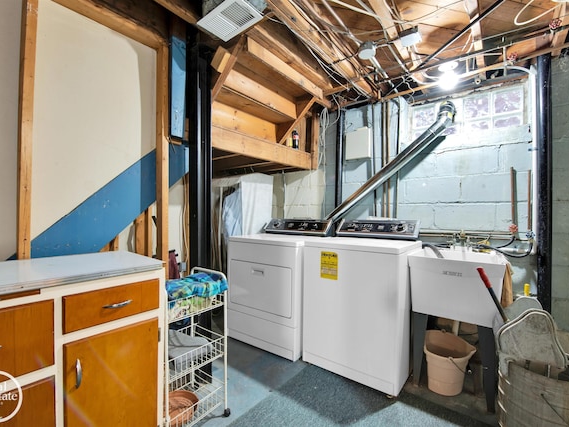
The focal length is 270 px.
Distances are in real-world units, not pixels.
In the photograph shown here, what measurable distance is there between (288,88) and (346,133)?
2.63ft

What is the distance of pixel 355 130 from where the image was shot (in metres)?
2.86

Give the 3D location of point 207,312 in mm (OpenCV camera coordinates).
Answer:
(-538, 694, 1877)

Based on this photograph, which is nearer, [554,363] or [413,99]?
[554,363]

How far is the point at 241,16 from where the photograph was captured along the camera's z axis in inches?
61.5

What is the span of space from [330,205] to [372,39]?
1617 millimetres

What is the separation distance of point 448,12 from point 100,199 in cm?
246

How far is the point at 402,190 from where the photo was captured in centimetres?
259

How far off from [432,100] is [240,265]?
237 cm

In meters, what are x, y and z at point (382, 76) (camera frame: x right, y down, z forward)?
(0.85, -1.19, 2.32)

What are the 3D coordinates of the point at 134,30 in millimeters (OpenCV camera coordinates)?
(-917, -1120, 1642)

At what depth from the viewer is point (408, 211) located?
255cm

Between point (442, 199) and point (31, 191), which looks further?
point (442, 199)

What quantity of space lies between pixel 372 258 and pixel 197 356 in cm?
122

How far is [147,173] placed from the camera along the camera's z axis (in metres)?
1.76

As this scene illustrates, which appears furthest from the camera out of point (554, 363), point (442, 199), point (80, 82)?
point (442, 199)

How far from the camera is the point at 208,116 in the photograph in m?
1.94

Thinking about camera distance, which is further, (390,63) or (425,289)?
(390,63)

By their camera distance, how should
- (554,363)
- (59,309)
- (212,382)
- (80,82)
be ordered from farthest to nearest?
(212,382) → (80,82) → (554,363) → (59,309)

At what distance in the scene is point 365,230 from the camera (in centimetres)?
233

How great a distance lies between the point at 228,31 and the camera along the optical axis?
1674mm

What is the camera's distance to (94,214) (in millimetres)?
1534

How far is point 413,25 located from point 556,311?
2272mm
